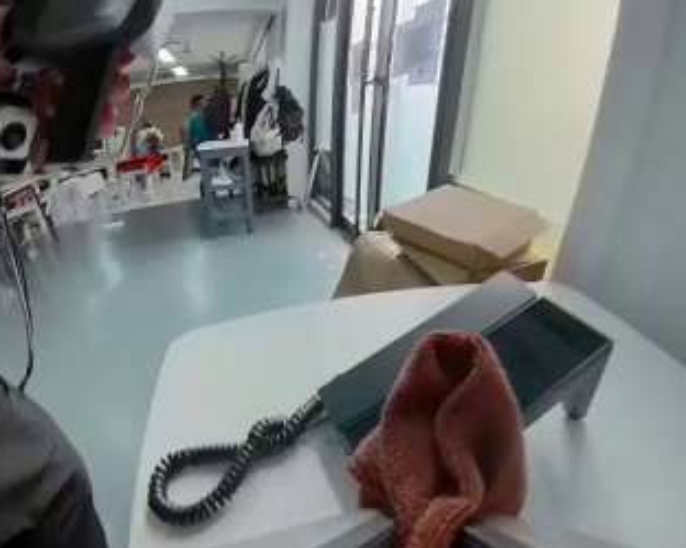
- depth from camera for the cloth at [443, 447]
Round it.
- In camera coordinates, the cloth at [443, 447] has a depth of 9 cm.
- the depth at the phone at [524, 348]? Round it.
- The phone at [524, 348] appears at a camera distance of 20 cm.
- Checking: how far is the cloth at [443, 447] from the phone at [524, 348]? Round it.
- The distance of the cloth at [443, 447] from the phone at [524, 348] is about 14 cm.
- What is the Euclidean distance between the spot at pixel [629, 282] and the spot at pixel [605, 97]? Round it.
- The distance from the spot at pixel [629, 282] to the spot at pixel [605, 97] is 32 cm.
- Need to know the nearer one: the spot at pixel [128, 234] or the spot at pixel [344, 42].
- When the spot at pixel [128, 234] and the spot at pixel [344, 42] are compared by distance to the camera, the closer is the spot at pixel [344, 42].
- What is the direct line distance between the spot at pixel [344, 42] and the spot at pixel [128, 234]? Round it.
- The 3D distance between the spot at pixel [344, 42] and the spot at pixel [128, 234] comes to 256 cm.
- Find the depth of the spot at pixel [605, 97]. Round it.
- Seen from the camera, the spot at pixel [605, 97] lies at a depth of 43 cm.
